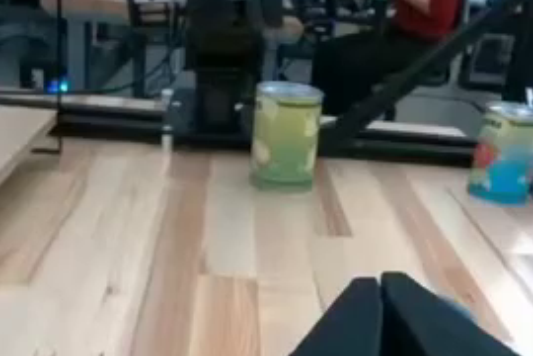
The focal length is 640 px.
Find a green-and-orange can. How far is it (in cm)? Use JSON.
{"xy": [287, 101], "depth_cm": 61.8}
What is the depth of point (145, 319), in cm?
41.5
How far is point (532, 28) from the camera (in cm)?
76.8
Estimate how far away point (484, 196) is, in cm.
69.7
